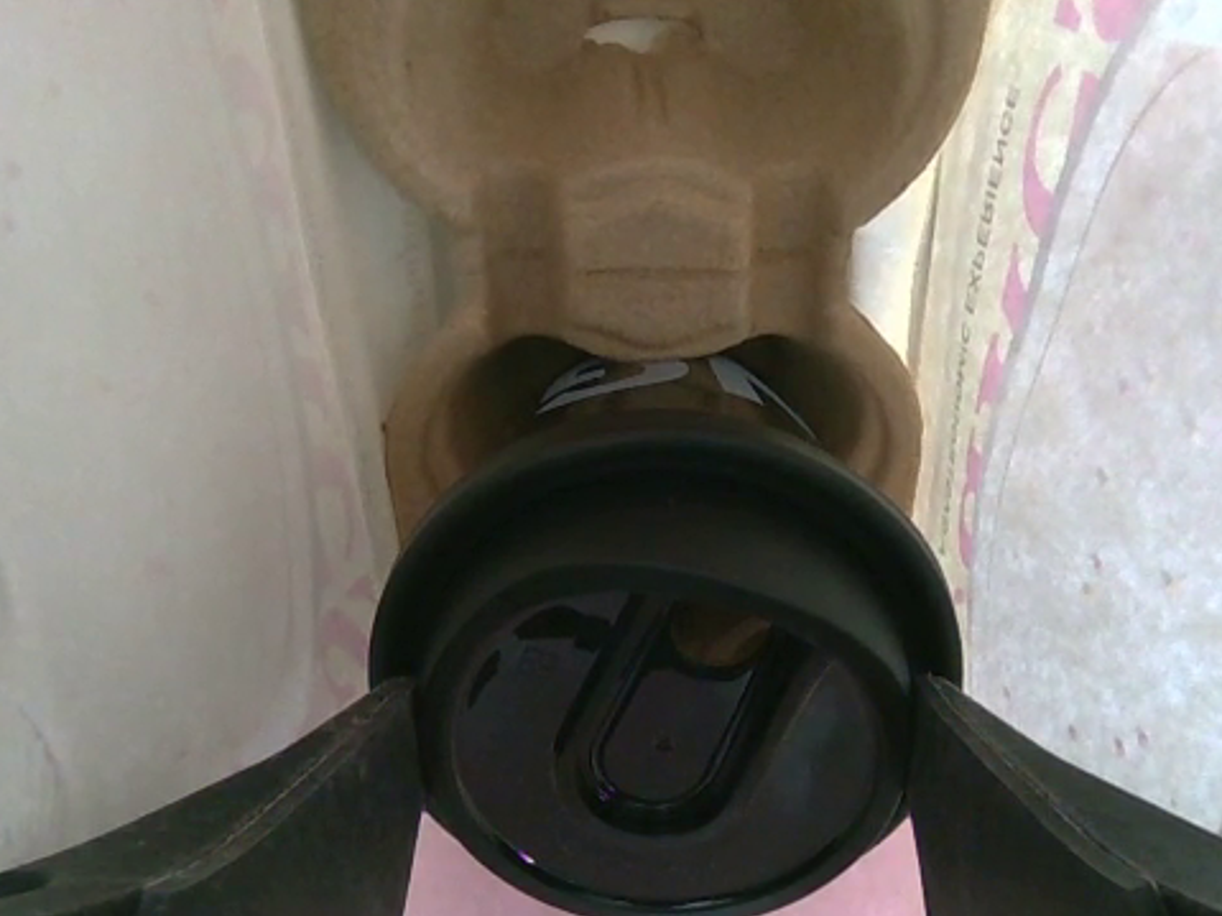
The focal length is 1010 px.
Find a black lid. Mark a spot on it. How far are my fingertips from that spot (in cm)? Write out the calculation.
Where the fingertips would meet: pixel (667, 699), depth: about 14.9 cm
Black lid: pixel (662, 623), depth: about 12.6 cm
Ahead = object depth - fingertip depth = 12.6 - 14.9 = -2.3 cm
Right of the fingertips: about 0.0 cm
Down from the fingertips: about -1.2 cm
Total distance = sqrt(ahead^2 + right^2 + down^2) = sqrt((-2.3)^2 + 0.0^2 + (-1.2)^2) = 2.6 cm
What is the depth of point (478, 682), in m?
0.126
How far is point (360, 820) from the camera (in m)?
0.103
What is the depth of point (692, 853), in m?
0.141
